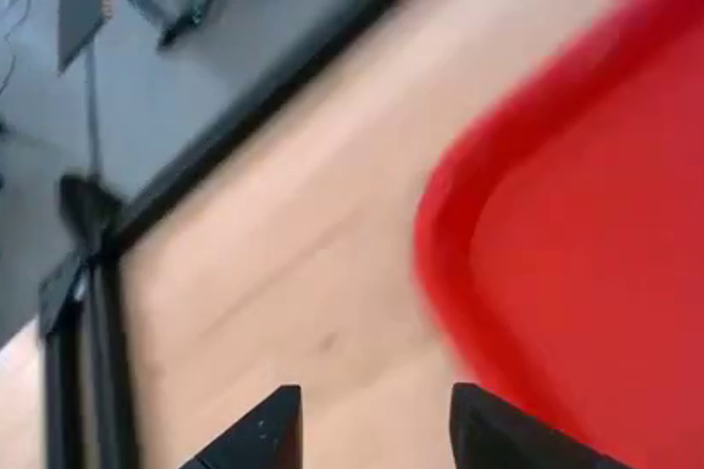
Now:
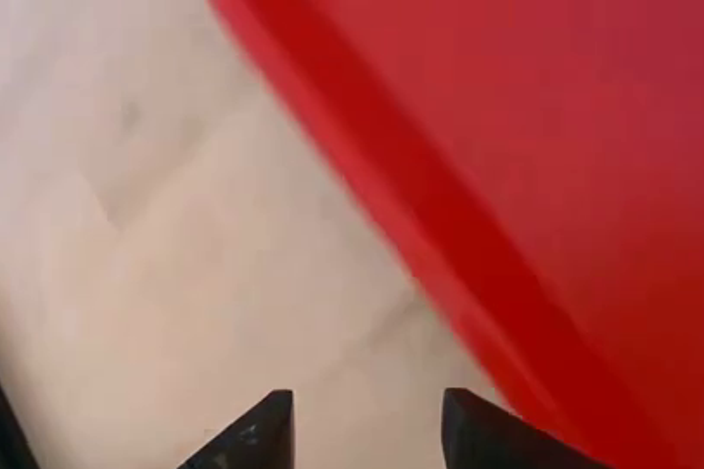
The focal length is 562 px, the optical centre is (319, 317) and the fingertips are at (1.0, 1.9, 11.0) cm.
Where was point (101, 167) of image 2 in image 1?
[293, 371]
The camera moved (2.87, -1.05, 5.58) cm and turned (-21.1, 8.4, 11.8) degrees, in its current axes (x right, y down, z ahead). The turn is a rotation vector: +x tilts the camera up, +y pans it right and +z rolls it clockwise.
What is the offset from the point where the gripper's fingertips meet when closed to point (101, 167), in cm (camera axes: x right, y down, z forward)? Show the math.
Match in image 1: (293, 371)
Lens distortion: small
Without the rotation = (293, 371) rotated by (21.1, -8.4, -11.8) degrees = (197, 174)
Shift in x = 197 - 101 = 96 px
Pixels from centre = 197 - 319 = -122 px
Depth = (focal length * move right - pixels from centre * move ahead) / shift = (562 * 2.87 - (-122) * 5.58) / 96 = (1612.94 - (-680.76)) / 96 = 2293.7 / 96 = 23.9 cm
Right of the camera = (x - centre x) * depth / focal length = (101 - 319) * 23.9 / 562 = -9.3 cm
Down from the camera = (y - centre y) * depth / focal length = (167 - 317) * 23.9 / 562 = -6.4 cm
From the fingertips = (right, down, depth) - fingertips = (-9.3, -6.4, 23.9) - (1.0, 1.9, 11.0) = (-10.3, -8.3, 12.9) cm
Between the fingers? no
